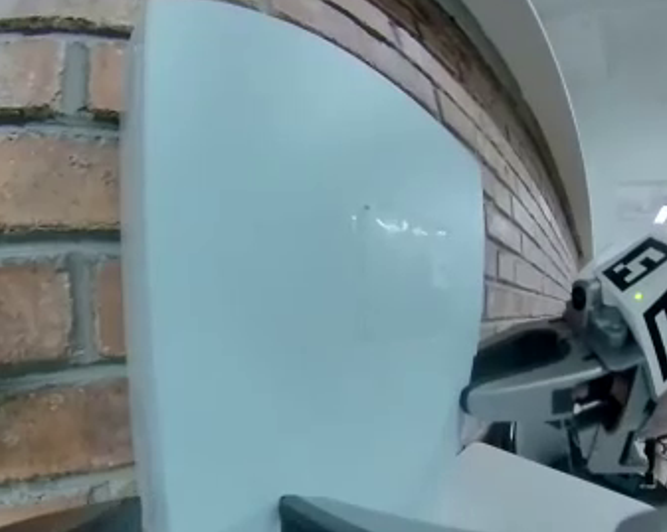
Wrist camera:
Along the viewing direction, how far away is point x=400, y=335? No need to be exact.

Roughly 0.14 meters from the viewpoint.

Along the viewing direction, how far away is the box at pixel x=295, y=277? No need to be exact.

Roughly 0.10 meters from the viewpoint.

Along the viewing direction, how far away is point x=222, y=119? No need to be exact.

Roughly 0.09 meters from the viewpoint.

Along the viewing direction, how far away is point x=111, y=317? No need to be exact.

Roughly 0.11 meters from the viewpoint.

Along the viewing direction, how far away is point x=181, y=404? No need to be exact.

Roughly 0.07 meters from the viewpoint.

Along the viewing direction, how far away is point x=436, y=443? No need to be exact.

Roughly 0.16 meters from the viewpoint.

